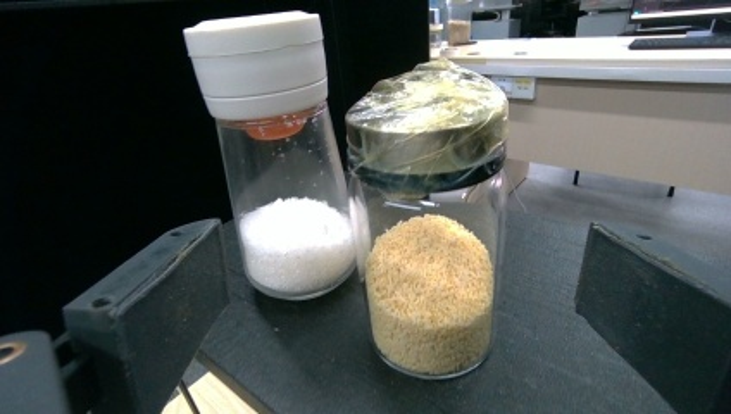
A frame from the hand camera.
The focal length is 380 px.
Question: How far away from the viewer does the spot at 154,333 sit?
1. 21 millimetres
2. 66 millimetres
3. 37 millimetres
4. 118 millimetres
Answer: 2.

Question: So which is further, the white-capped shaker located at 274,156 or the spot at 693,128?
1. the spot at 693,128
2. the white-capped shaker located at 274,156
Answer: 1.

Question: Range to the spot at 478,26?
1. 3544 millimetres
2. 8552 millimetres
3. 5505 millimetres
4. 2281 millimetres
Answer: 1.

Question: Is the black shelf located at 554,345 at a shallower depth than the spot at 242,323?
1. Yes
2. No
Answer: 1.

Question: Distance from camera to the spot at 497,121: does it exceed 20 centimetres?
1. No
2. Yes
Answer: 1.

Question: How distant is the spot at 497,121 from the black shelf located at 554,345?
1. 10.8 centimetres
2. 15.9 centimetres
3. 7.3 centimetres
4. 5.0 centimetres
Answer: 1.

